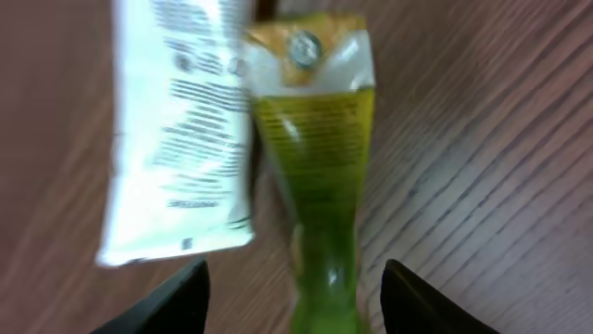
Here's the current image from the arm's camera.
fingers-to-green packet vertical offset, gripper frame = up: 2.5 inches
the green packet axial distance ahead of gripper = 1.0 inches
